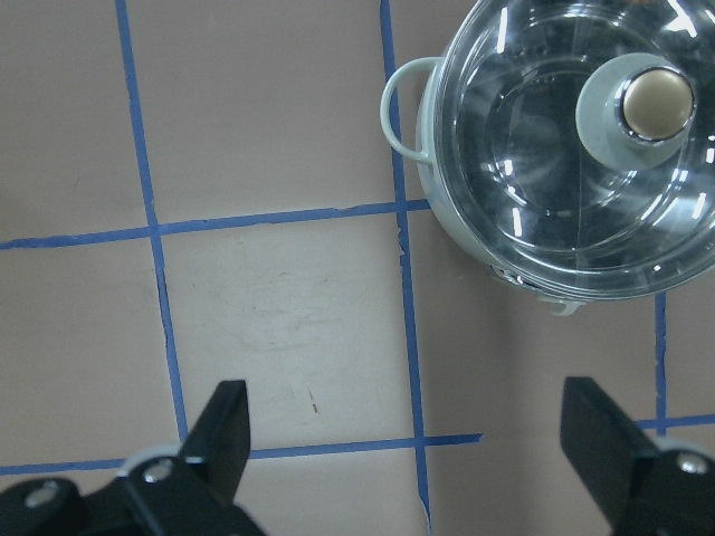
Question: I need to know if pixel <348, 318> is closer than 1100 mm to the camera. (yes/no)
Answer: Yes.

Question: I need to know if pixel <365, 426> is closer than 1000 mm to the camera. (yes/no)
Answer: Yes.

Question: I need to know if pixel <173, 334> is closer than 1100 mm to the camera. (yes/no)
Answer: Yes.

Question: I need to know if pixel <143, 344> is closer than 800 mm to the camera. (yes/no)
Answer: Yes.

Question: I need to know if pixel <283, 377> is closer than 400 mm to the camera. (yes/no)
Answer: No.

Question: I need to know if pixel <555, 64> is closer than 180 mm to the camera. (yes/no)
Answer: No.

